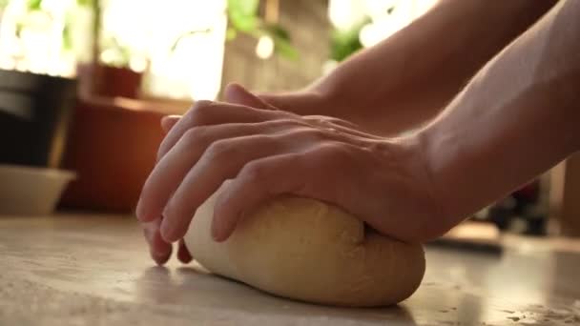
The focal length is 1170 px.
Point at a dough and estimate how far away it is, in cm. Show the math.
Position in the image: (308, 254)
Opposite edges: (188, 233), (423, 275)
Size in the image = sqrt((423 - 188)^2 + (275 - 233)^2) = 239 px
Actual size ≈ 15.0 cm
Distance from the camera = focal length * actual size / size in the image = 1170 * 15.0 / 239 = 73.4 cm
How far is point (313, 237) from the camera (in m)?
0.732
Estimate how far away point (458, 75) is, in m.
0.972
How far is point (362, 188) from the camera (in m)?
0.725
